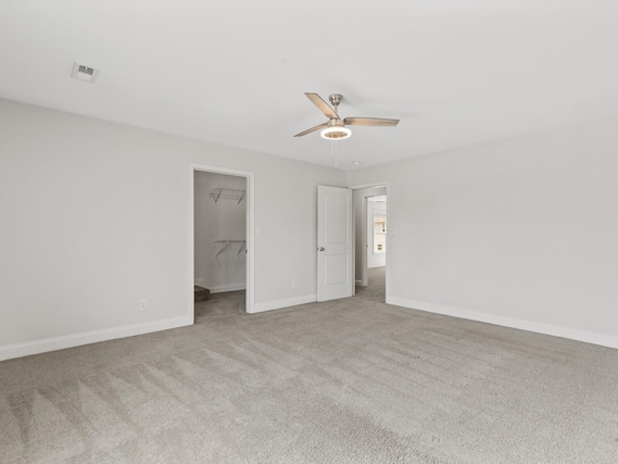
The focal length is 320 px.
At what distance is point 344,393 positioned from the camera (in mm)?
2410

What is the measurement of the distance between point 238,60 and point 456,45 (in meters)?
1.54

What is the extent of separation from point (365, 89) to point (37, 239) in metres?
3.52

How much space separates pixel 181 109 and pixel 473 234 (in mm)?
4018

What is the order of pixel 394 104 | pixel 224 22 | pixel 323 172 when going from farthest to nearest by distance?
pixel 323 172 > pixel 394 104 > pixel 224 22

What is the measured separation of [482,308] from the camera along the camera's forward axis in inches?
172

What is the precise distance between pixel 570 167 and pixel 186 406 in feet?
14.9

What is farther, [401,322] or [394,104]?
[401,322]

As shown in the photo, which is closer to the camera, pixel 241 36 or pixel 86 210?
pixel 241 36

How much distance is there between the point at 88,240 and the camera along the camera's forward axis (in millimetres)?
3604

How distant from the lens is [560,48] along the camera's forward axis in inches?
84.4

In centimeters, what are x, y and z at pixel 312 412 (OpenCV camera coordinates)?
(2, 122, 217)

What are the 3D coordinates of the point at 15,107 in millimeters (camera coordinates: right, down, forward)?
(-2842, -1213, 3228)

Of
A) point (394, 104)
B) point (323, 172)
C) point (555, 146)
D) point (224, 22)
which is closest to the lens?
point (224, 22)

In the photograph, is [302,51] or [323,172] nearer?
[302,51]

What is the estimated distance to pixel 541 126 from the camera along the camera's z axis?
3.68 m

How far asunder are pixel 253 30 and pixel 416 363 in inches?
117

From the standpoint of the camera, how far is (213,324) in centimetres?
431

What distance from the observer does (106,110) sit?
11.2 ft

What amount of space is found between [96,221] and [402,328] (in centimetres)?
381

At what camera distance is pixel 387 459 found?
5.60 ft

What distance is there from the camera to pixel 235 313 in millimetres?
4884

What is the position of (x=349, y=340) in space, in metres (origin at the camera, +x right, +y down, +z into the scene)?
(0.46, 1.22, 3.61)
